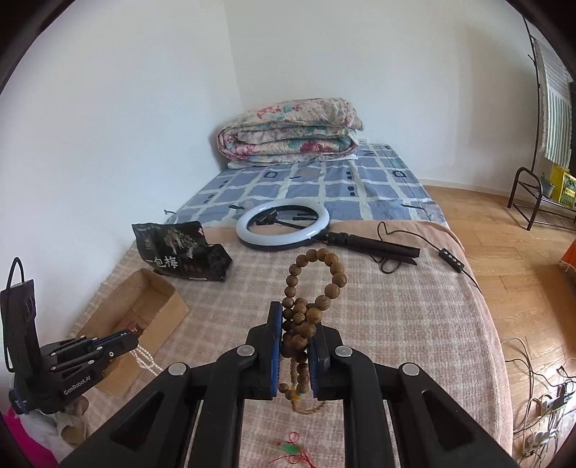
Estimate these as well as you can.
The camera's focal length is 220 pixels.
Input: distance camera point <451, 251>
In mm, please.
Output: Approximately 423mm
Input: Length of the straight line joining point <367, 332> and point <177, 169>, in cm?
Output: Approximately 94.6cm
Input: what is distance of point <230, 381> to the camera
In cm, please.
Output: Approximately 6.0cm
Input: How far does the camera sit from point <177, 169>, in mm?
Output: Approximately 843mm
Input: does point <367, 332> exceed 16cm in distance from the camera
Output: Yes
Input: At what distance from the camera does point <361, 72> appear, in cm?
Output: Approximately 105.4cm
